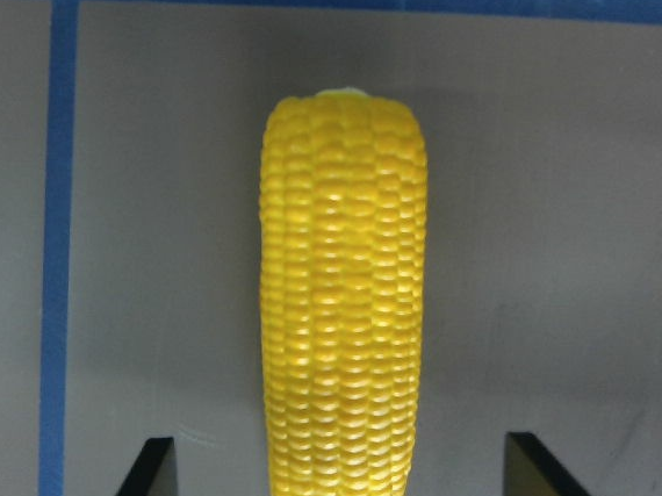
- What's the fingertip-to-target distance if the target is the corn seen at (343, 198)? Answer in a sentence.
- The gap from the gripper tips to the corn seen at (343, 198) is around 3.0 in.
